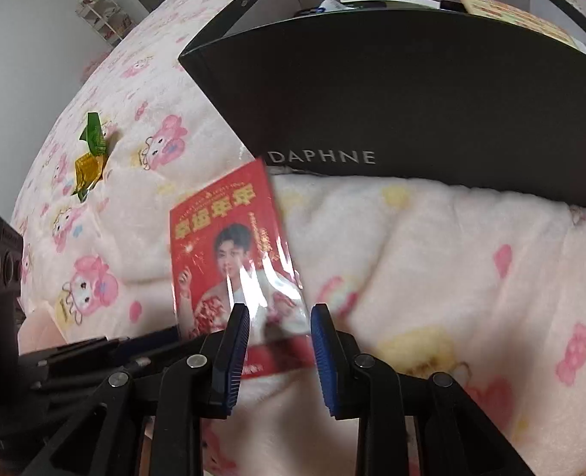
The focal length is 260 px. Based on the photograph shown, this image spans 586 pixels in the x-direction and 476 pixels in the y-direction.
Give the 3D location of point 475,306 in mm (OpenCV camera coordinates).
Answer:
(90, 33, 104)

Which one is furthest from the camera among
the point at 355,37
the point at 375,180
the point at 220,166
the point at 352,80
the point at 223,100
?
the point at 220,166

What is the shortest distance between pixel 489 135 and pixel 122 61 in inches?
32.62

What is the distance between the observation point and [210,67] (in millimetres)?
108

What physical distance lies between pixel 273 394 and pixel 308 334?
0.039 metres

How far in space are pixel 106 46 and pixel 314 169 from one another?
2.728 metres

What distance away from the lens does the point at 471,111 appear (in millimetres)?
92

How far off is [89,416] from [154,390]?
0.97 inches

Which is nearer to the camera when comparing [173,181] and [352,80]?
[352,80]

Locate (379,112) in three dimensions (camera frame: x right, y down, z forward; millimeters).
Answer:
(43, -61, 114)

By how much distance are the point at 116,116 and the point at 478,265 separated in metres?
0.492

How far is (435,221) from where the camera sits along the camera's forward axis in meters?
0.130

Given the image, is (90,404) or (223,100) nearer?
(90,404)

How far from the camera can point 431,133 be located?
115mm

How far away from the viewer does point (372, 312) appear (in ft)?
0.403

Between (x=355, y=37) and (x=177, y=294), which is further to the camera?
(x=177, y=294)

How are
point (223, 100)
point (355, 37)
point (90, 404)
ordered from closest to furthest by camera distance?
point (90, 404)
point (355, 37)
point (223, 100)

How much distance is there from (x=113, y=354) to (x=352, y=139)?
0.622ft

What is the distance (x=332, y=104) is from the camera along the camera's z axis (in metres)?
0.118

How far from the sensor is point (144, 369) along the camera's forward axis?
0.095m

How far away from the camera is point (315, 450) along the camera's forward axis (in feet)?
0.338

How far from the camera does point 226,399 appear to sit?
2.62 inches

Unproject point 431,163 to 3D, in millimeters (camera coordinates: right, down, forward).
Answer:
(80, -43, 134)
